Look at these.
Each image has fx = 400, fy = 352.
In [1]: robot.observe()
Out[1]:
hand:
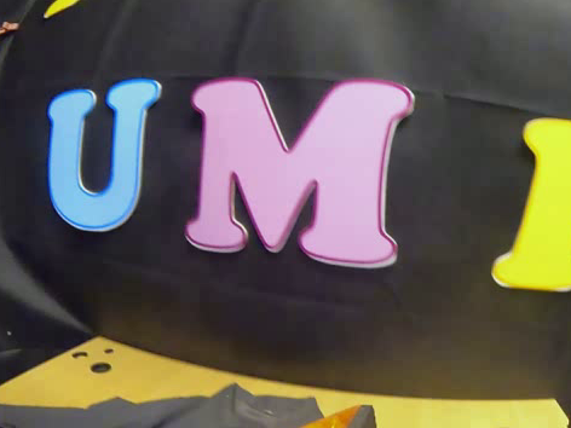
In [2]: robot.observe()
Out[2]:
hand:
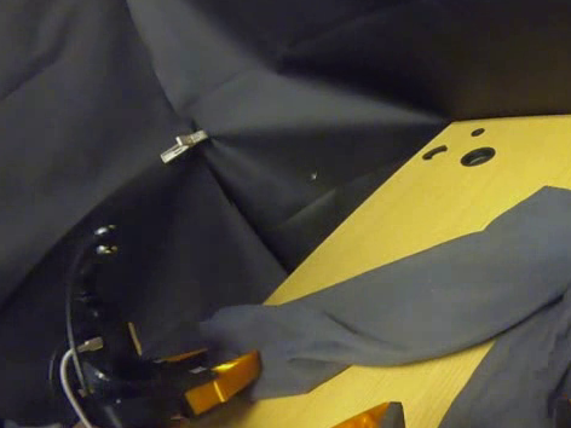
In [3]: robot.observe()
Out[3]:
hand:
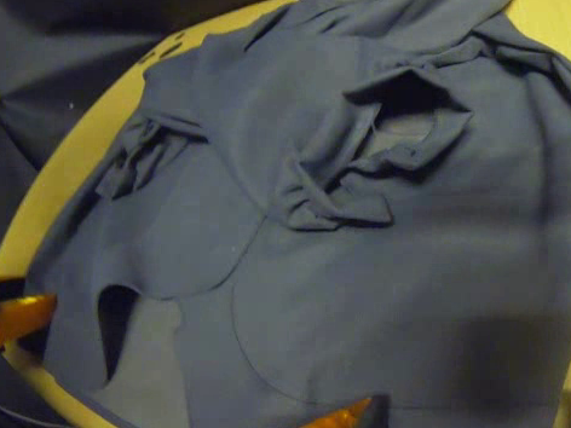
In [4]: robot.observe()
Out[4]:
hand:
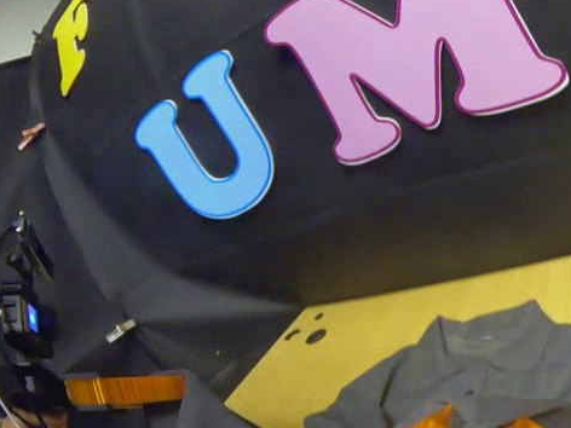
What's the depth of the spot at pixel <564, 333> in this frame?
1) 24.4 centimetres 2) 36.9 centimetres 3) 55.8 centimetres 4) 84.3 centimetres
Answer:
2
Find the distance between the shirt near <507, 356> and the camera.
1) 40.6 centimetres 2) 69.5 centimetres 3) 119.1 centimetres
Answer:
1
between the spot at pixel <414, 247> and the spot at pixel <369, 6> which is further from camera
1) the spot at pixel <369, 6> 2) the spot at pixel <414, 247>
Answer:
2
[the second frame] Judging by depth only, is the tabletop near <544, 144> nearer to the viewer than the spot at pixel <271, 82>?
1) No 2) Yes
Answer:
2
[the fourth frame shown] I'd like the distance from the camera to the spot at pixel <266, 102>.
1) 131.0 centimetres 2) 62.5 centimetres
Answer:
2
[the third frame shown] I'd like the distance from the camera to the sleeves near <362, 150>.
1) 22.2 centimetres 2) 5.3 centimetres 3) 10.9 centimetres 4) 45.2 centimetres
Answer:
1
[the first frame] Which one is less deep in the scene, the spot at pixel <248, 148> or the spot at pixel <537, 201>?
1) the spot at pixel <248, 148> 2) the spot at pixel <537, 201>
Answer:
2
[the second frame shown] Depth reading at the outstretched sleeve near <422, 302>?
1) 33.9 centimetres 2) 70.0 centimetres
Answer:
1
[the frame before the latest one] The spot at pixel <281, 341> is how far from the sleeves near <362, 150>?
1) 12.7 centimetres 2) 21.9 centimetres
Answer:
1
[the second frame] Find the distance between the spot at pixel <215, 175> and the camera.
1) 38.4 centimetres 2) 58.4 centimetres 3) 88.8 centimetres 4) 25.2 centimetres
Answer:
3
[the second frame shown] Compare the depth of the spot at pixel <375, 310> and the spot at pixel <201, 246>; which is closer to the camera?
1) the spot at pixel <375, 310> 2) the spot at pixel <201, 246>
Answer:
1
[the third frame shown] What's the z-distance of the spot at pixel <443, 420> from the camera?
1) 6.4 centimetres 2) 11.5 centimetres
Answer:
2
